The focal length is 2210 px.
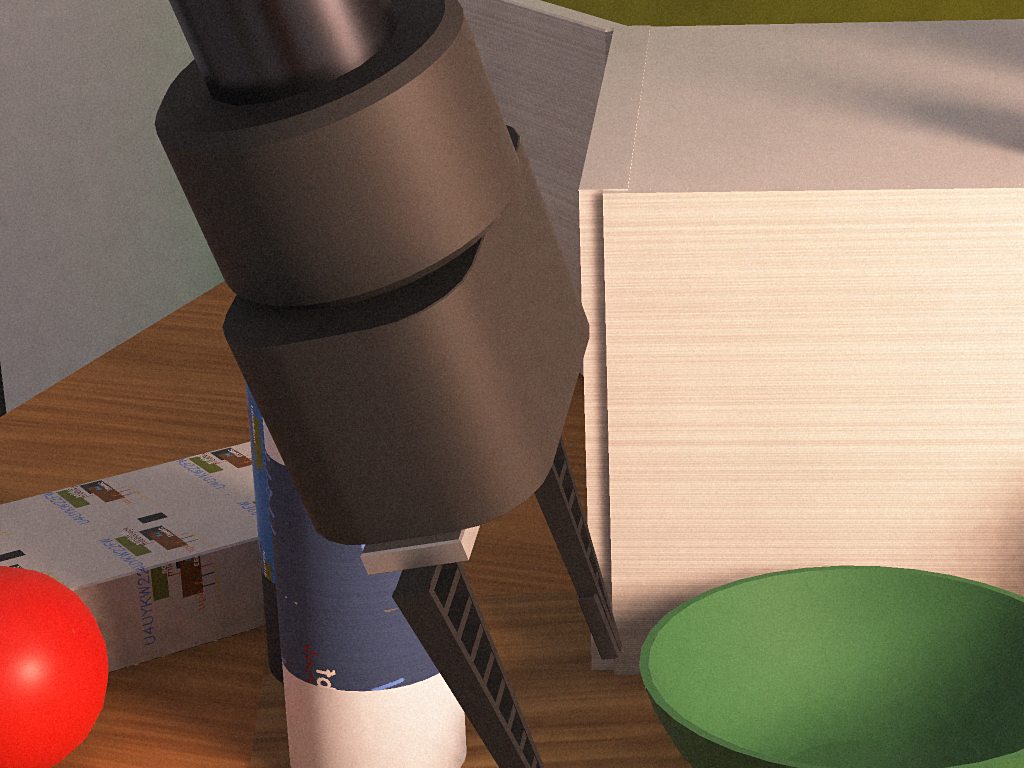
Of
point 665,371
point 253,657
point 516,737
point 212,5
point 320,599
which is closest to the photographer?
point 212,5

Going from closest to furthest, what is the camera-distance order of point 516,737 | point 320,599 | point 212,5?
point 212,5, point 516,737, point 320,599

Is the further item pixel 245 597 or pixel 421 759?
pixel 245 597

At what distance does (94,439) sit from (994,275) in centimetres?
47.8

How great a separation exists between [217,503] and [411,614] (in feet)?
1.33

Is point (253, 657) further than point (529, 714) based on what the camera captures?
Yes

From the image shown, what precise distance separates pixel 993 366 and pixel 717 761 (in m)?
0.18

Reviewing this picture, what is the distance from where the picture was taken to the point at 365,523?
1.562 feet

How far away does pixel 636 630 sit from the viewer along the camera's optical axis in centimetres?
79.4

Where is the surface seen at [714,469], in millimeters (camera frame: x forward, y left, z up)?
(771, -71, -30)

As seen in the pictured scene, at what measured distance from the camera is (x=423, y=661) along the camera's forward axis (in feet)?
2.34

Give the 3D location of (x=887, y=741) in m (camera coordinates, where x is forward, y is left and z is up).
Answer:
(0.739, -0.126, -0.120)

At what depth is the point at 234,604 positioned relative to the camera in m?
0.84

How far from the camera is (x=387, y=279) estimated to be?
453 mm

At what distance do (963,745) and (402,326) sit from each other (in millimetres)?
357

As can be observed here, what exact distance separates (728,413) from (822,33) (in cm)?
28.6

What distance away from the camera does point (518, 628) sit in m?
0.84

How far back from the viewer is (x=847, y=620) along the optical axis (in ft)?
2.50

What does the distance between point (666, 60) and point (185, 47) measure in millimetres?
2365

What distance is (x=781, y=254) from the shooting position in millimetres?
742

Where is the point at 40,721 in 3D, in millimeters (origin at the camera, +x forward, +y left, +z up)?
(716, 153, -109)

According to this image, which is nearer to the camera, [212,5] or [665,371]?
[212,5]

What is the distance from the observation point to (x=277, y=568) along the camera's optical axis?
28.19 inches
